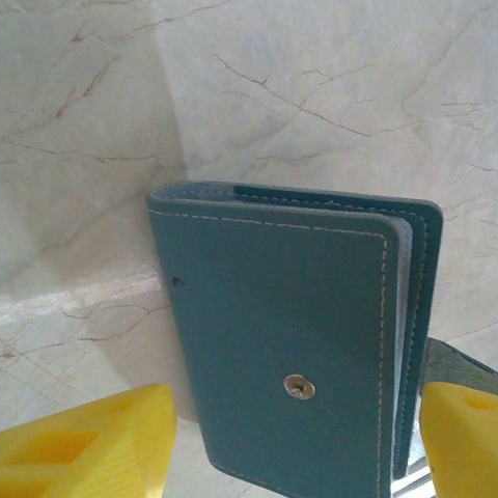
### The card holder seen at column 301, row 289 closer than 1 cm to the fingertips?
Nope

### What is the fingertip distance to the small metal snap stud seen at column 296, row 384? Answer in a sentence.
The gap between the jaw tips and the small metal snap stud seen at column 296, row 384 is about 20 mm.

